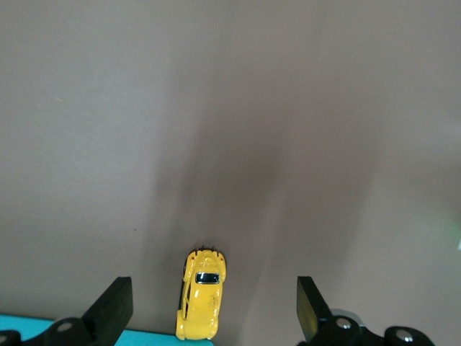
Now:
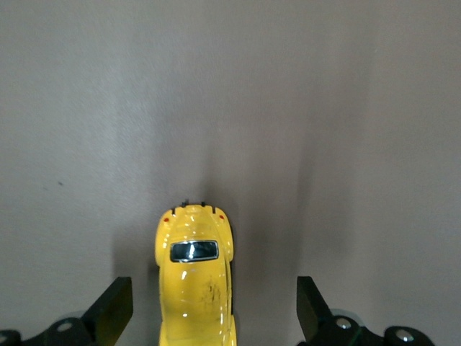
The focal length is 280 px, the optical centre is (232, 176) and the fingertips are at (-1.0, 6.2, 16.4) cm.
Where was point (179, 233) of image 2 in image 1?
[200, 267]
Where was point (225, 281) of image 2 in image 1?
[220, 295]
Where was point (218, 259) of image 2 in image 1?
[219, 284]
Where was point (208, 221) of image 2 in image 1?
[215, 262]
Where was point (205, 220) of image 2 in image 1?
[213, 261]
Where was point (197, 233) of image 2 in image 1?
[209, 268]
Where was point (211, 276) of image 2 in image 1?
[214, 292]
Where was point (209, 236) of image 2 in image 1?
[215, 271]
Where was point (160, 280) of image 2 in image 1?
[184, 289]
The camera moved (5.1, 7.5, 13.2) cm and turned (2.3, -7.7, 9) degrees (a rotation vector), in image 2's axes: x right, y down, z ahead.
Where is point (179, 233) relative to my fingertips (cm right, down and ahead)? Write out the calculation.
Same point in image 1: (200, 267)
Lens distortion: small
Corrected for the turn = (200, 267) rotated by (-2.3, 7.7, -9) degrees = (253, 280)
Disparity in x = 253 - 179 = 74 px
Pixels from centre = 253 - 232 = 21 px
Depth = (focal length × move right - pixels from centre × move ahead) / disparity = (280 × 5.1 - 21 × 13.2) / 74 = (1428 - 277.2) / 74 = 1150.8 / 74 = 15.6 cm
Right of the camera = (x - centre x) × depth / focal length = (179 - 232) × 15.6 / 280 = -3.0 cm
Down from the camera = (y - centre y) × depth / focal length = (233 - 176) × 15.6 / 280 = 3.2 cm
From the fingertips = (right, down, depth) - fingertips = (-3.0, 3.2, 15.6) - (-1.0, 6.2, 16.4) = (-2.0, -3.0, -0.8) cm
Would closing now pinch that exact spot? no
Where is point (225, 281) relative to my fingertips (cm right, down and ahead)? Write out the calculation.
Same point in image 1: (220, 295)
Lens distortion: small
Corrected for the turn = (220, 295) rotated by (-2.3, 7.7, -9) degrees = (278, 307)
Disparity in x = 278 - 225 = 53 px
Pixels from centre = 278 - 232 = 46 px
Depth = (focal length × move right - pixels from centre × move ahead) / disparity = (280 × 5.1 - 46 × 13.2) / 53 = (1428 - 607.2) / 53 = 820.8 / 53 = 15.5 cm
Right of the camera = (x - centre x) × depth / focal length = (225 - 232) × 15.5 / 280 = -0.4 cm
Down from the camera = (y - centre y) × depth / focal length = (281 - 176) × 15.5 / 280 = 5.8 cm
From the fingertips = (right, down, depth) - fingertips = (-0.4, 5.8, 15.5) - (-1.0, 6.2, 16.4) = (0.6, -0.4, -0.9) cm
Would closing now pinch that exact spot? yes
